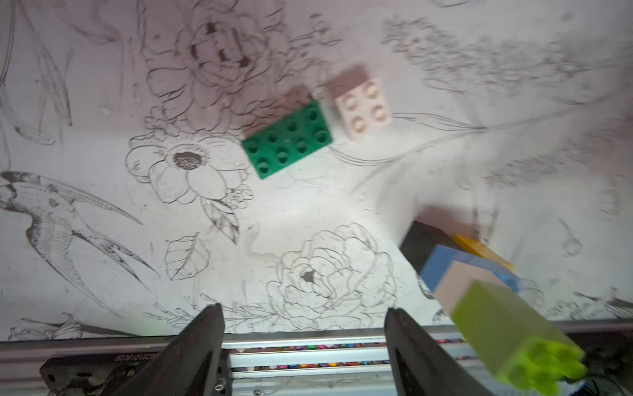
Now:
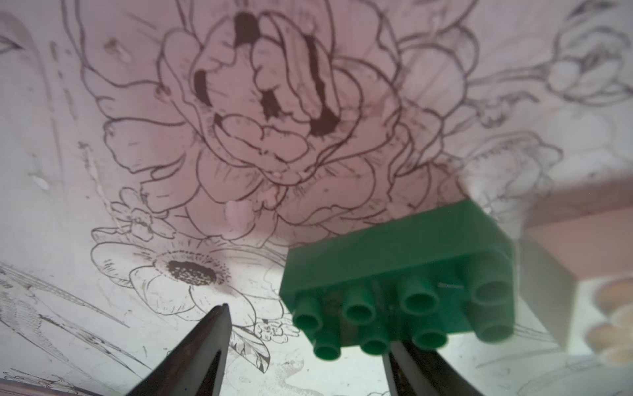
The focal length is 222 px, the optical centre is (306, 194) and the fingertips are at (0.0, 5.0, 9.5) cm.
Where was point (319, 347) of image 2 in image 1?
[259, 167]
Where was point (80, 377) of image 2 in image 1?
[90, 306]
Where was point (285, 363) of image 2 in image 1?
[248, 229]
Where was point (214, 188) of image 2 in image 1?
[200, 100]
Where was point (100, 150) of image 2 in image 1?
[143, 87]
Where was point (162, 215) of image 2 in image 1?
[172, 121]
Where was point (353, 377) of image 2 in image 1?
[291, 227]
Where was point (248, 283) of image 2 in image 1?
[220, 160]
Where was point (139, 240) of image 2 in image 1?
[158, 141]
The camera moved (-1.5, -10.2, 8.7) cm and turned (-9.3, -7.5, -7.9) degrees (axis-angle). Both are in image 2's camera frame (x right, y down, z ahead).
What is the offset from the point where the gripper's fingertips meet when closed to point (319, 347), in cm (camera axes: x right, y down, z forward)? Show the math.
Match in image 1: (259, 167)
Lens distortion: small
With the camera's turn undone = (259, 167) rotated by (9.3, 7.5, 7.9) degrees = (294, 126)
Parallax in y = 126 - 347 = -221 px
Pixels from centre = 126 - 194 = -68 px
Depth = (focal length * move down - pixels from centre * move ahead) / parallax = (222 * (-10.2) - (-68) * 8.7) / (-221) = (-2264.4 - (-591.6)) / (-221) = -1672.8 / (-221) = 7.6 cm
Right of the camera ~ 0.5 cm
Down from the camera ~ 4.9 cm
Offset = (right, down, depth) - fingertips = (0.5, 4.9, 7.6) - (0.0, 5.0, 9.5) = (0.5, -0.1, -1.9) cm
Between the fingers? maybe
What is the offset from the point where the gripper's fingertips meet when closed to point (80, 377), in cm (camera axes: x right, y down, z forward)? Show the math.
Match in image 1: (90, 306)
Lens distortion: small
With the camera's turn undone = (90, 306) rotated by (9.3, 7.5, 7.9) degrees = (141, 231)
Parallax in y = 231 - 377 = -146 px
Pixels from centre = 231 - 194 = 37 px
Depth = (focal length * move down - pixels from centre * move ahead) / parallax = (222 * (-10.2) - 37 * 8.7) / (-146) = (-2264.4 - 321.9) / (-146) = -2586.3 / (-146) = 17.7 cm
Right of the camera ~ -18.0 cm
Down from the camera ~ 13.7 cm
Offset = (right, down, depth) - fingertips = (-18.0, 13.7, 17.7) - (0.0, 5.0, 9.5) = (-18.0, 8.7, 8.2) cm
Between the fingers? no
